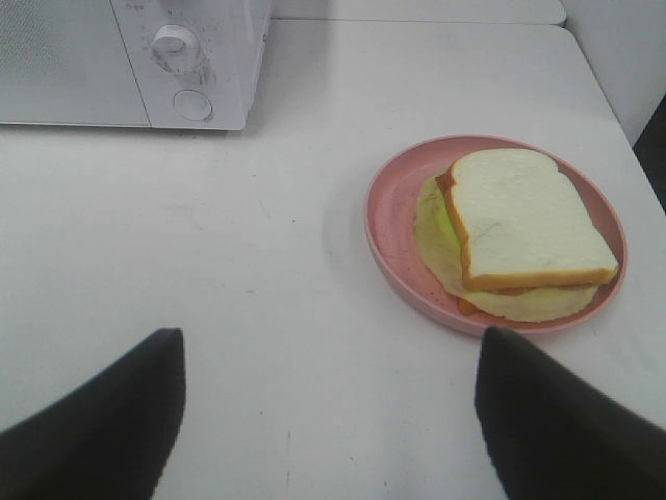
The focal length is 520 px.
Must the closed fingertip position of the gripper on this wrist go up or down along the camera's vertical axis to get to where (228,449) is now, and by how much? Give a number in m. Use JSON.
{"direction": "down", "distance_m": 0.111}

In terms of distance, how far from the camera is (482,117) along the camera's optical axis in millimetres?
560

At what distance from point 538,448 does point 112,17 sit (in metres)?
0.451

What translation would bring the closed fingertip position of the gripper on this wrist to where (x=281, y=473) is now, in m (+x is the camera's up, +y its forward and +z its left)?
(-0.122, 0.211, 0.033)

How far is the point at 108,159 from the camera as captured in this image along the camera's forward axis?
1.677 feet

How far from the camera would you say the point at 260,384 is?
0.368 m

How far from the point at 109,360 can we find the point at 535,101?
493mm

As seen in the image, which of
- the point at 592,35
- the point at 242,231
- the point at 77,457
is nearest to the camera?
the point at 77,457

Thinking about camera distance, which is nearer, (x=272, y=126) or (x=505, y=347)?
(x=505, y=347)

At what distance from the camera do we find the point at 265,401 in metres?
0.360

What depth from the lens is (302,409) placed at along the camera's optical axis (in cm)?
35.6

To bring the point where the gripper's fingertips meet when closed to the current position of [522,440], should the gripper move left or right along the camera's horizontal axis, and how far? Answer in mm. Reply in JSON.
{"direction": "right", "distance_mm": 35}

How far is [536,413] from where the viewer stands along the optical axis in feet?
0.306

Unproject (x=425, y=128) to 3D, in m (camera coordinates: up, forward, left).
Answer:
(0.107, 0.546, -0.097)

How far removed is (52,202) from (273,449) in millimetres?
304

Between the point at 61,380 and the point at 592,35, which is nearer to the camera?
the point at 61,380

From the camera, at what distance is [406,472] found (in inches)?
13.09

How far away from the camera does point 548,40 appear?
2.162 feet

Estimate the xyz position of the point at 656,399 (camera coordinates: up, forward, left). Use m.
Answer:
(-0.117, 0.365, -0.225)

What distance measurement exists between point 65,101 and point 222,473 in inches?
14.54

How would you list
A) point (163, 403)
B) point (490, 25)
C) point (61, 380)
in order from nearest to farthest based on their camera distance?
1. point (163, 403)
2. point (61, 380)
3. point (490, 25)

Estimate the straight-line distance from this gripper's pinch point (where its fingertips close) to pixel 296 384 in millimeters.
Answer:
260

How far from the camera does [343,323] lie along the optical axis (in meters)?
0.398

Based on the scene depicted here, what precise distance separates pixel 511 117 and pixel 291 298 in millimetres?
320

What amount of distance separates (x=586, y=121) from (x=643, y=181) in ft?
0.306

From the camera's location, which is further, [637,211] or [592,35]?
[592,35]

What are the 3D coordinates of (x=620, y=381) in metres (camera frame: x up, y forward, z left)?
(-0.107, 0.373, -0.204)
